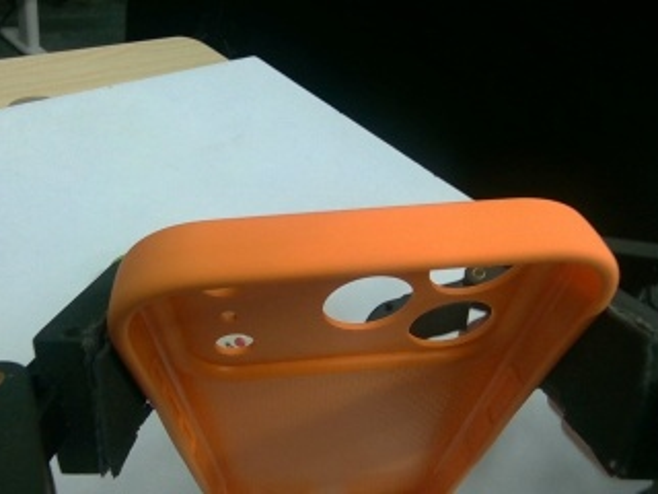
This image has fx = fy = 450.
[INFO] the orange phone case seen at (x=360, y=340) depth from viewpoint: 8.2 centimetres.
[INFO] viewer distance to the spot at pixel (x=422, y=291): 7.3 centimetres.
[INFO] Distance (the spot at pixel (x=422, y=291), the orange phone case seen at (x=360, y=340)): 1.6 centimetres.
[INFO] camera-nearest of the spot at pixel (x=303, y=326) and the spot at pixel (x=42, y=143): The spot at pixel (x=303, y=326).
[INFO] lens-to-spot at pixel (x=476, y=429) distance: 10.3 centimetres.
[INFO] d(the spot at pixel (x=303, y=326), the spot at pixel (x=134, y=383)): 3.1 centimetres.
